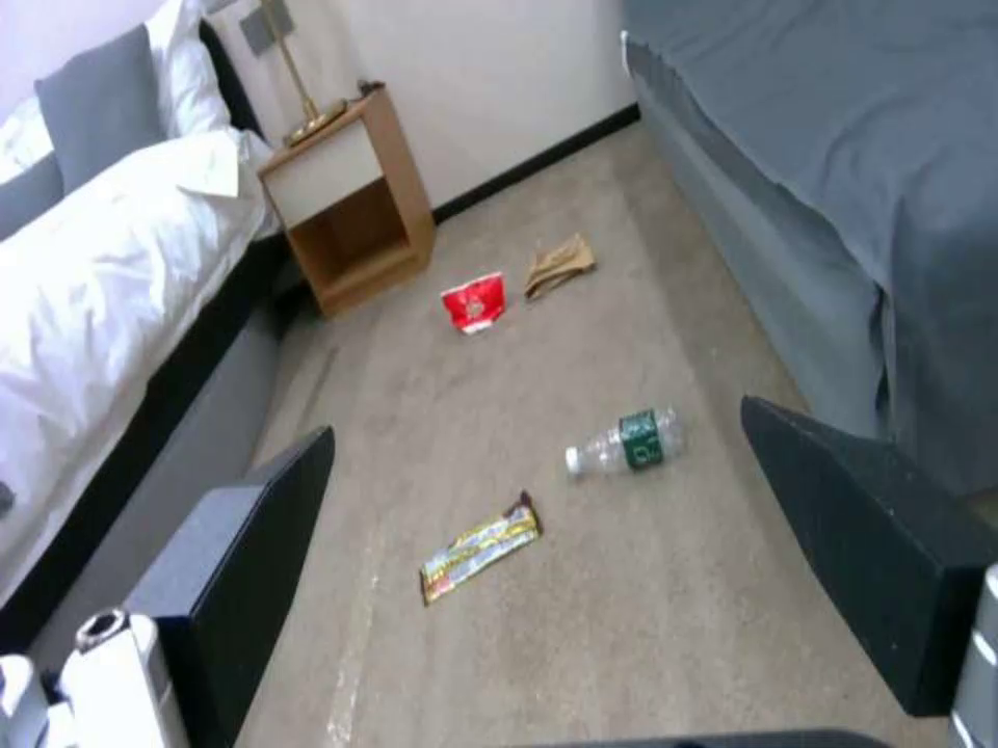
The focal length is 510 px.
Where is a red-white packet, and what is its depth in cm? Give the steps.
Position in the image: (474, 300)
Opposite edges: (449, 315), (505, 294)
Apparent size = √((505 − 449)² + (315 − 294)²) = 60 px
True size ≈ 15.2 cm
Distance = focal length × true size ÷ apparent size = 510 × 15.2 ÷ 60 = 129.2 cm
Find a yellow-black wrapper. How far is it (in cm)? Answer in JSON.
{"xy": [481, 545], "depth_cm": 82.2}
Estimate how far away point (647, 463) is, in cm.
79.0
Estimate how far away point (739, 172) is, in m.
0.681
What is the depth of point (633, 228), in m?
1.315
